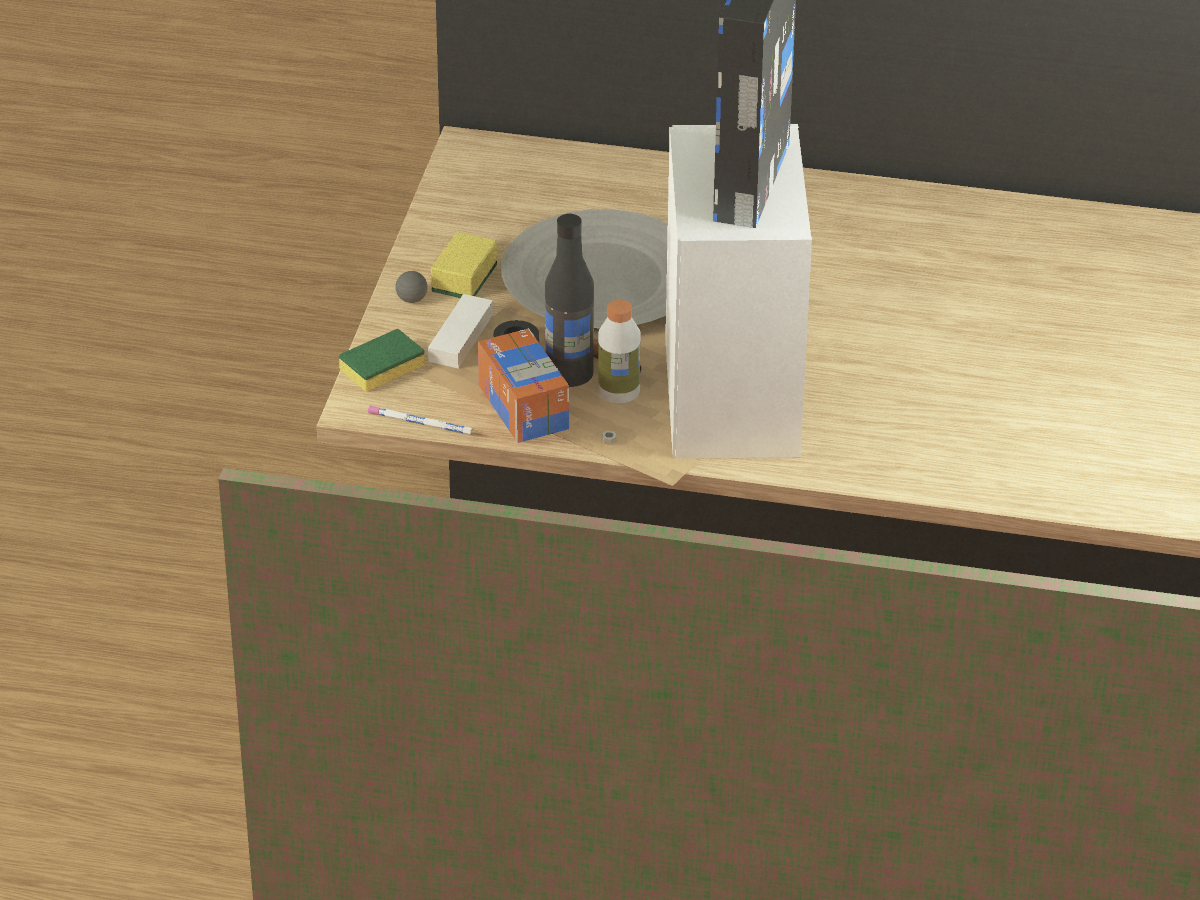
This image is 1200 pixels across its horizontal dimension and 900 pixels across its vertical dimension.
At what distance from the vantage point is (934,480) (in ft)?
13.86

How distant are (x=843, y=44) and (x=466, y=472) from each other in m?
0.97

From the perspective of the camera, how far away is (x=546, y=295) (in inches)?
169.17

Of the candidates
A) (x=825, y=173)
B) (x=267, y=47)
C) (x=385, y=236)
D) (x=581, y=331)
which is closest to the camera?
(x=581, y=331)

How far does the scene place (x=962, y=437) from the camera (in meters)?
4.29

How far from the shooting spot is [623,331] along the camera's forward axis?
4.28 metres

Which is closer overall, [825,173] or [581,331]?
[581,331]

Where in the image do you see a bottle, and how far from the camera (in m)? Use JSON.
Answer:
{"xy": [619, 354], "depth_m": 4.289}

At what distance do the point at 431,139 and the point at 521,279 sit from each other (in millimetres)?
1641

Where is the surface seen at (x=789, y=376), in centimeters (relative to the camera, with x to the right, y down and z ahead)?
(22.6, -8.7, 417.7)

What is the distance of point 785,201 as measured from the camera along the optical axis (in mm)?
4113

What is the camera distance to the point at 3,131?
20.098 ft

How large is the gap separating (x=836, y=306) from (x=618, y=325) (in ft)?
1.18

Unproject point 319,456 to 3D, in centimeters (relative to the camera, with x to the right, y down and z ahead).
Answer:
(-43.4, 1.0, 542.7)

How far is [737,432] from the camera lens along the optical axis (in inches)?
166.50

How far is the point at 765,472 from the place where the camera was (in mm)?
4233

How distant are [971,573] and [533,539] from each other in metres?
0.48

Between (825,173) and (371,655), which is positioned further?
(825,173)
